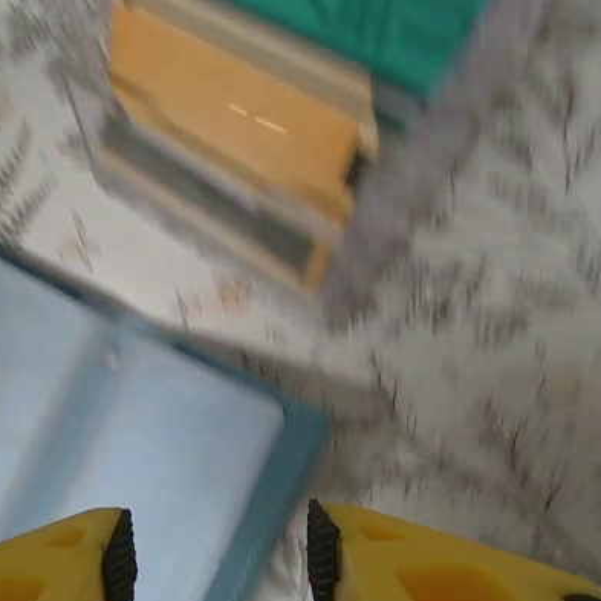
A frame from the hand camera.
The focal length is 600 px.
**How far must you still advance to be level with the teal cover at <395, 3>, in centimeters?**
9.0 cm.

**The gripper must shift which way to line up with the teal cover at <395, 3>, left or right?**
Right.

